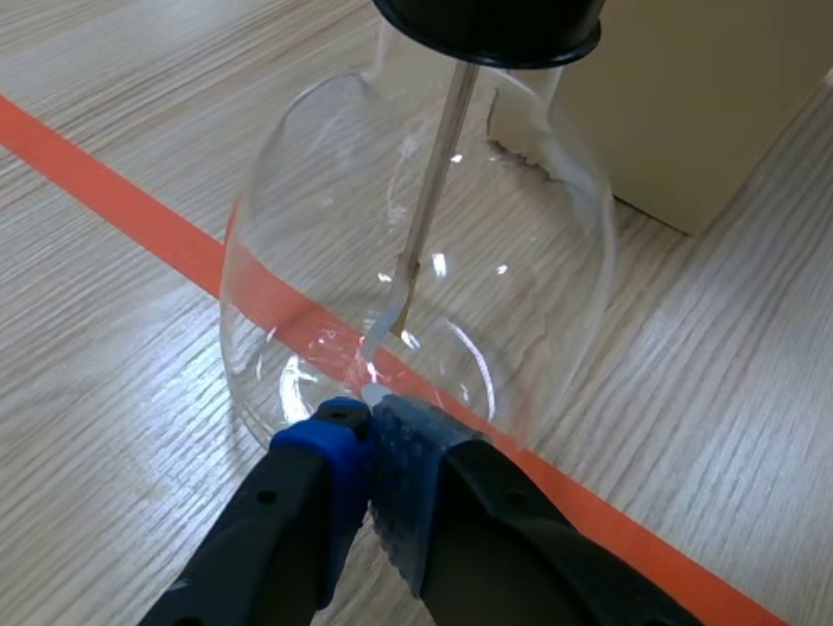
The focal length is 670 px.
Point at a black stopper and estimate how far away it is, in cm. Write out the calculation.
Pixel: (506, 24)
Edges: (395, 25), (599, 25)
Size in pixels = 599 - 395 = 204 px
Physical size ≈ 3.3 cm
Depth = focal length * physical size / size in pixels = 670 * 3.3 / 204 = 10.8 cm
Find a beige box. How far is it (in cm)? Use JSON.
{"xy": [702, 70], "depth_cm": 22.2}
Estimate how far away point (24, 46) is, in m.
0.298
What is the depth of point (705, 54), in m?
0.219
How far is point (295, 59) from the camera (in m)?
0.306
